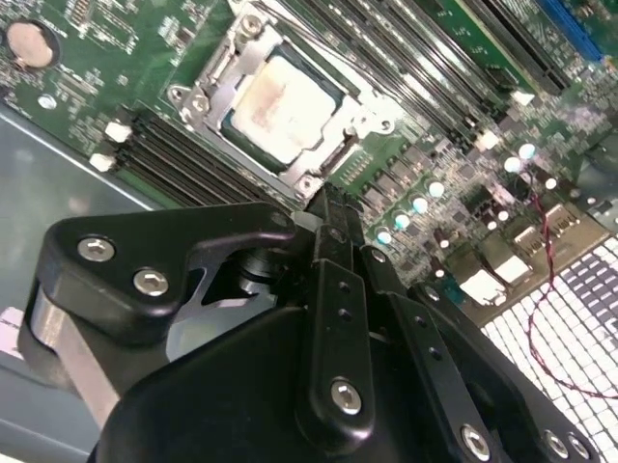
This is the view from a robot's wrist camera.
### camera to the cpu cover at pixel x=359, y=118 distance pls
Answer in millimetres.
194 millimetres

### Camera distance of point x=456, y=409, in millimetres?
69 millimetres

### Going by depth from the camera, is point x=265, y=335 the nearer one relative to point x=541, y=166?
yes

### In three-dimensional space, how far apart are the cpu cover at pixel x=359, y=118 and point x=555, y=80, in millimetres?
93 millimetres

